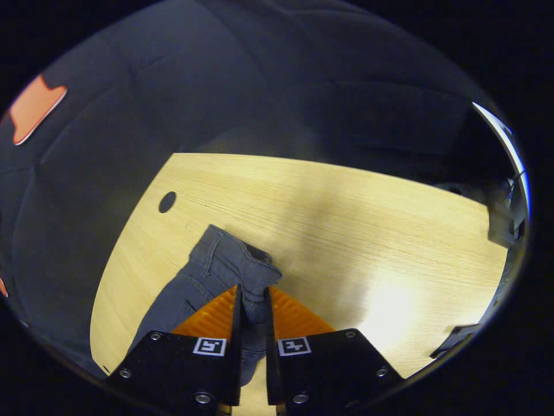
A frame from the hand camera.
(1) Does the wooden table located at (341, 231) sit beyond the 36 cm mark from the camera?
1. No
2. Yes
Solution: 1
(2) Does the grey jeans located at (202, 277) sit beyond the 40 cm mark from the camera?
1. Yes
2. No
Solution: 2
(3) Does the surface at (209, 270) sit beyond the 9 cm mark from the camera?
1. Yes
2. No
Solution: 1
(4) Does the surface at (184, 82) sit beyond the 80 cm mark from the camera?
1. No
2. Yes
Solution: 1
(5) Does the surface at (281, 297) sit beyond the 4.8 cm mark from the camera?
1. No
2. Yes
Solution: 2
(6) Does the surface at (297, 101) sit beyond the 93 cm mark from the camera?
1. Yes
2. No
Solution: 2
